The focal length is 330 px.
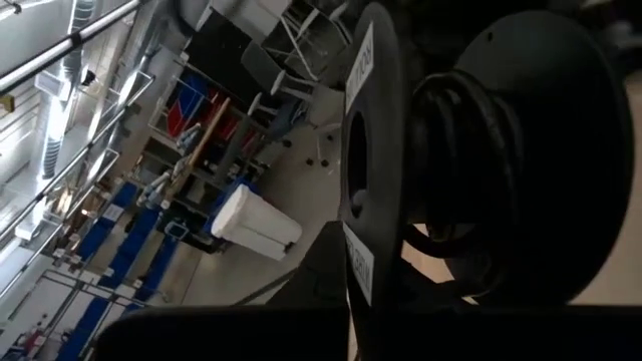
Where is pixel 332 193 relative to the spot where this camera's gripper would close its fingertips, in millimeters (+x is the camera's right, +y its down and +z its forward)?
(68, 60, 2572)

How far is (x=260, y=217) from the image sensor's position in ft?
8.476

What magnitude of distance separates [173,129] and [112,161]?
4.109 feet

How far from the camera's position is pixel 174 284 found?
4.997m

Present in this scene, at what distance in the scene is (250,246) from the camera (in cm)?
266.6

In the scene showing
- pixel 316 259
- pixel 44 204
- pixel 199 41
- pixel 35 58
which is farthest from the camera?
pixel 44 204

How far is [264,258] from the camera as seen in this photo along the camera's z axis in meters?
3.145

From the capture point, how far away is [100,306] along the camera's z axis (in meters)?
4.363

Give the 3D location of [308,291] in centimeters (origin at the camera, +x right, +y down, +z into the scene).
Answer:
(-0.3, 2.1, 6.3)

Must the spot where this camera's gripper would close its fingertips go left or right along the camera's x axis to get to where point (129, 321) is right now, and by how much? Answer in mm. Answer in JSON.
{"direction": "left", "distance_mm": 31}

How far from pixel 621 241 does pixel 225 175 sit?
354.8cm

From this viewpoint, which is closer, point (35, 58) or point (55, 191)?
point (35, 58)

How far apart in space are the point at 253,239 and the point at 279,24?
324.0cm

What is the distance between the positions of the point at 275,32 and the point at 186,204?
2.660 metres

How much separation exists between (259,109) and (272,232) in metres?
1.358

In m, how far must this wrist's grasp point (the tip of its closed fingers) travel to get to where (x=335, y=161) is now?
2.851

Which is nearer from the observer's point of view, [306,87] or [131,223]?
[306,87]

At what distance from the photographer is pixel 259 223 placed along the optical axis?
258.9cm

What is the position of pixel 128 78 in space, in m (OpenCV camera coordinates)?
(-2.923, -1.577, 4.837)

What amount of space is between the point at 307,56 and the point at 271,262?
9.956 ft

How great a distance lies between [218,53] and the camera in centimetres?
405.1

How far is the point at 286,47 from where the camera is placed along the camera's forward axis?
15.250 ft

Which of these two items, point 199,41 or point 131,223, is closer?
point 199,41

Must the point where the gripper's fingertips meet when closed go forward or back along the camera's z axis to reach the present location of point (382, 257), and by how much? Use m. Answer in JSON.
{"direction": "back", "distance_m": 0.042}

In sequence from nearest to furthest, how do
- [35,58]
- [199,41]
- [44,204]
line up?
[35,58] < [199,41] < [44,204]

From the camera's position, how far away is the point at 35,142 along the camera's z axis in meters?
4.456

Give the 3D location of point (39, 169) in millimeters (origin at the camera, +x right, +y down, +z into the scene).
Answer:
(-4065, -193, 4596)
